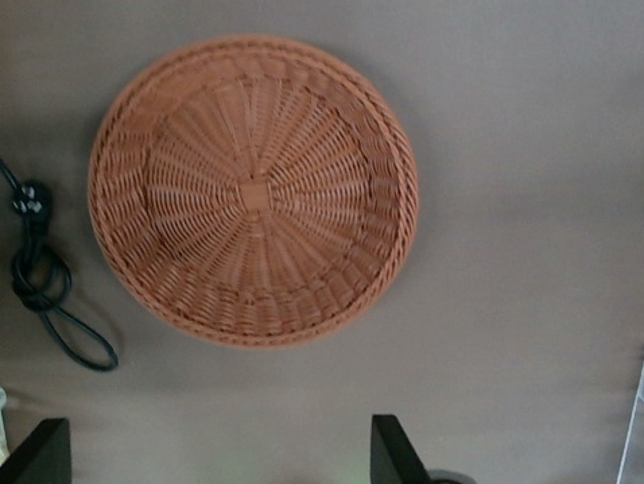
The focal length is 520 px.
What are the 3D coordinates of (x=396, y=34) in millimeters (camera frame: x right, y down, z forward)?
(65, -183, 455)

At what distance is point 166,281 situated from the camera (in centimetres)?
50.9

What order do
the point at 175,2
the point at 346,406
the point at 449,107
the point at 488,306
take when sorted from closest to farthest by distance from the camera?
the point at 175,2, the point at 449,107, the point at 488,306, the point at 346,406

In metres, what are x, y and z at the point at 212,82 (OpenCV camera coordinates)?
(-0.098, -0.142, 0.455)

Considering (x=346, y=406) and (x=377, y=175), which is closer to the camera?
(x=377, y=175)

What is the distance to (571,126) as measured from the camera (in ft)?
1.621

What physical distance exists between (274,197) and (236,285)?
103mm

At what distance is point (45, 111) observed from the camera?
46.9 cm

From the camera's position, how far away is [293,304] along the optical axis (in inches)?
20.79

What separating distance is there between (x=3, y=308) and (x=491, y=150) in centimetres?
53.2

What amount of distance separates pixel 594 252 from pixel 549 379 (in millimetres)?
158

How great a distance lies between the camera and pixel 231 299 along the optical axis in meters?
0.532

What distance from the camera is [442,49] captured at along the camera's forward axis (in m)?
0.462

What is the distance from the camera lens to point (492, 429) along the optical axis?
635 millimetres

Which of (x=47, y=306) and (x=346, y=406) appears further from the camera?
(x=346, y=406)

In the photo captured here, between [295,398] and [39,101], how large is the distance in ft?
1.353

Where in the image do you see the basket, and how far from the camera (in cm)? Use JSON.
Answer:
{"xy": [253, 190], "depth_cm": 49.4}

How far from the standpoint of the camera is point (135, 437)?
2.055 feet
